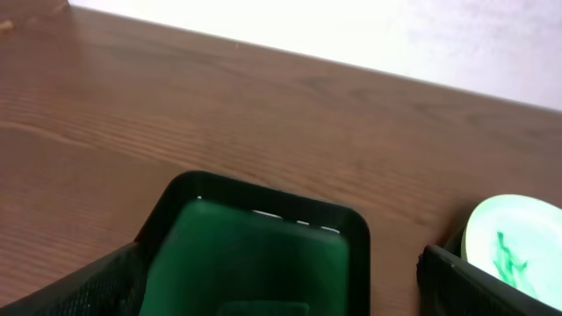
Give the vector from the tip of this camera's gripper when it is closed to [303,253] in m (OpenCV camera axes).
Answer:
(0.021, 0.057, 0.179)

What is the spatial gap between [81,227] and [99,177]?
62mm

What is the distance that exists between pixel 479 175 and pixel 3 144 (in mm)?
596

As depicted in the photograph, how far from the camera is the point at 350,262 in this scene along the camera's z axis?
27.2cm

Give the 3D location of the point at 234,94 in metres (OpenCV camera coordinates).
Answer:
(-0.078, -0.102, 0.452)

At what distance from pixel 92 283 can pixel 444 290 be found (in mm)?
94

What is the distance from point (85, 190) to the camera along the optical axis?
0.962ft

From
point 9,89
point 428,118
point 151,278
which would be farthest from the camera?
point 428,118

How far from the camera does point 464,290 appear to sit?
0.236 ft

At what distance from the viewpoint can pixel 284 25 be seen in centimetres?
55.5

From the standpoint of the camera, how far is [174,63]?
492mm

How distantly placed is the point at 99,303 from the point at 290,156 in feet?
1.002

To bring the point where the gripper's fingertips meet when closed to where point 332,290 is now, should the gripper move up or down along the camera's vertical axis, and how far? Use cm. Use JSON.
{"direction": "down", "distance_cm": 8.4}

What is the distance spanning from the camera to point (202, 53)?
53.0cm

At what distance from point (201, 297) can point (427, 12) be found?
0.559 metres

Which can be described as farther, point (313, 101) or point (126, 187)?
point (313, 101)

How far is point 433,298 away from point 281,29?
0.563 meters

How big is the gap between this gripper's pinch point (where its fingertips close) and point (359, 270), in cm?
18.9

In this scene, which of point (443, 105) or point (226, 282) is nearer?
point (226, 282)

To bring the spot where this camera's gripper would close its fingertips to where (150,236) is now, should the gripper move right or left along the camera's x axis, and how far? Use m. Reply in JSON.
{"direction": "left", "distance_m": 0.114}

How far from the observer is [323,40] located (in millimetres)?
563

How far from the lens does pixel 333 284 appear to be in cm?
25.7

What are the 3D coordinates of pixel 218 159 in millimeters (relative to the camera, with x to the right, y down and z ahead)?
(-79, 1, 350)

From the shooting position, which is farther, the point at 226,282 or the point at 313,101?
the point at 313,101

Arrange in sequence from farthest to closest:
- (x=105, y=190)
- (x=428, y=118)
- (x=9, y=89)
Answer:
(x=428, y=118) → (x=9, y=89) → (x=105, y=190)

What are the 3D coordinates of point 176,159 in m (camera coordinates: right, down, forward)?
(-0.128, 0.001, 0.341)

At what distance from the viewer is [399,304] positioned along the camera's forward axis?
0.255 m
